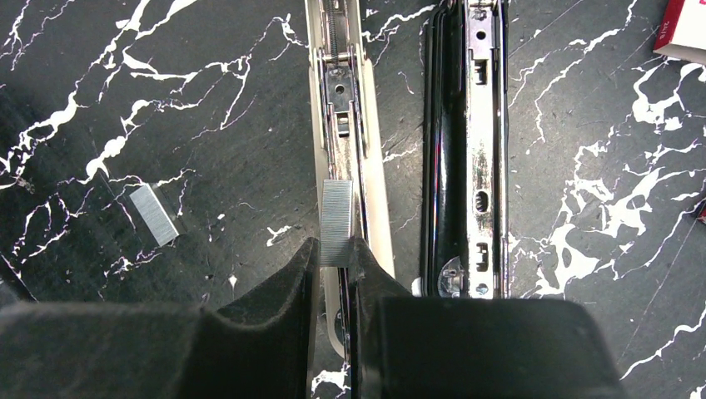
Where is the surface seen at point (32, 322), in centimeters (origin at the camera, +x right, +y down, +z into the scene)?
(-2.9, 1.1, 3.3)

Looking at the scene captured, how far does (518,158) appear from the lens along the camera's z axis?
179 mm

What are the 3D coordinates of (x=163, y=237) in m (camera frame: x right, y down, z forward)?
(-0.098, 0.018, 0.185)

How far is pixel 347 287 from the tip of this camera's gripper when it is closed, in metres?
0.02

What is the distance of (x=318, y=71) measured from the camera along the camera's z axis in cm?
15.9

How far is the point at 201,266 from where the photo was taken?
7.57 inches

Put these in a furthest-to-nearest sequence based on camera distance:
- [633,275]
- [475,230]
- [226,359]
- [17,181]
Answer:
[17,181], [633,275], [475,230], [226,359]

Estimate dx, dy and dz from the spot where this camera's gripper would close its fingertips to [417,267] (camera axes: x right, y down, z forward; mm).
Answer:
(40, 15, 35)

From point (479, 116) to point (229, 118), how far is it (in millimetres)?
124

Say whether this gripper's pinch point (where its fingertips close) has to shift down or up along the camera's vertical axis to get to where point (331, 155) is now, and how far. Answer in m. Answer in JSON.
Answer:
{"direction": "up", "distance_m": 0.039}

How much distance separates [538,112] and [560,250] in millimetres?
70

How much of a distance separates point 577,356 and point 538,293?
6.67 inches

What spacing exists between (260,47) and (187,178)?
0.08 metres

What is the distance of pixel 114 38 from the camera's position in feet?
0.63

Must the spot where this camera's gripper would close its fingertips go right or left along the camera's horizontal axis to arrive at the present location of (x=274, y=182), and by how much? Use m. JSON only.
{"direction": "left", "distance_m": 0.034}

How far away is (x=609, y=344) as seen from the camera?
0.18 m

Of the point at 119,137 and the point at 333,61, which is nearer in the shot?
the point at 333,61

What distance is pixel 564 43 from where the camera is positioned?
0.18m

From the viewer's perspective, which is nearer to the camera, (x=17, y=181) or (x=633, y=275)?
(x=633, y=275)

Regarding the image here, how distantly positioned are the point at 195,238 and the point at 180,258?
1.4 cm

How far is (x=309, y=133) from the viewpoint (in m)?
0.19

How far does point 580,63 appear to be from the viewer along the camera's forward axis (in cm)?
17.6

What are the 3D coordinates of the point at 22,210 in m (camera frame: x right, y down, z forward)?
(-0.184, 0.004, 0.199)

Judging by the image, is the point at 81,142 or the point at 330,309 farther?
the point at 81,142

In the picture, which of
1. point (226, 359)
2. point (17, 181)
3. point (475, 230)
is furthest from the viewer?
point (17, 181)

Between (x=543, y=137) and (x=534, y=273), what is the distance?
68mm

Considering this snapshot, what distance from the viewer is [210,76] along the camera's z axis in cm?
18.9
